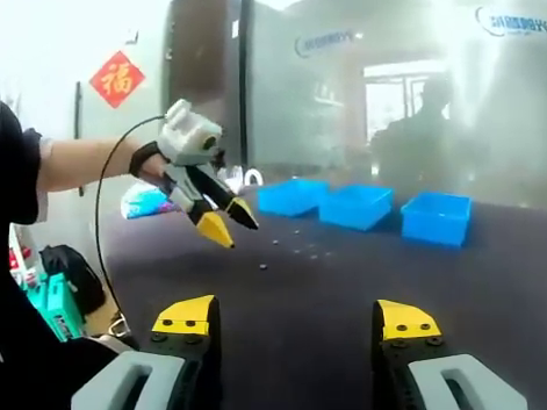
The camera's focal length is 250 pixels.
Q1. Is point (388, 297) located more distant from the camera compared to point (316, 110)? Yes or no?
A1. no

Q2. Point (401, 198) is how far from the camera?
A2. 63.9 cm

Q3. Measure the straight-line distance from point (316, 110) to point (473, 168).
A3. 53.7 cm

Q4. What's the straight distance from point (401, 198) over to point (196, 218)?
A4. 57.9 cm

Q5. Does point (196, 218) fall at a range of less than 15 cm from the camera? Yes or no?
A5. no

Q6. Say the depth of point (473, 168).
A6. 48.8 cm

